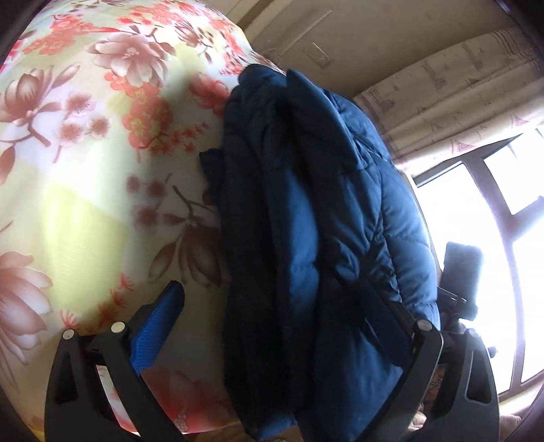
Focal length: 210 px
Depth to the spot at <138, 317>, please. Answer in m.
0.071
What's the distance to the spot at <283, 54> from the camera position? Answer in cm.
85.8
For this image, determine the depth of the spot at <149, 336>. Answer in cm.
6.6
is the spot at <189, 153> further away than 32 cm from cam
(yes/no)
No
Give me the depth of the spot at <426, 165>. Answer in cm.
66.6
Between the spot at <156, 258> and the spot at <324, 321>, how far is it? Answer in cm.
10.4
